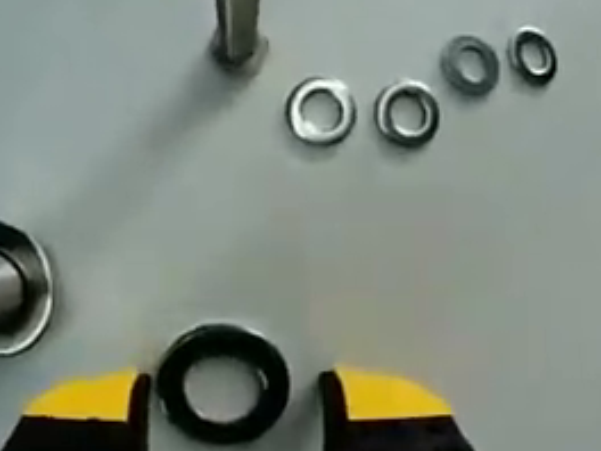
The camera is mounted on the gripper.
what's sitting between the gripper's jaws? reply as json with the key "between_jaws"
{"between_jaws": "a black ring"}
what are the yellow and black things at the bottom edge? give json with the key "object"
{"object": "gripper fingers"}
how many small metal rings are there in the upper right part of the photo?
four small rings
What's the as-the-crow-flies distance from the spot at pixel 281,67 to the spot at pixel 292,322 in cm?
~7.1 cm
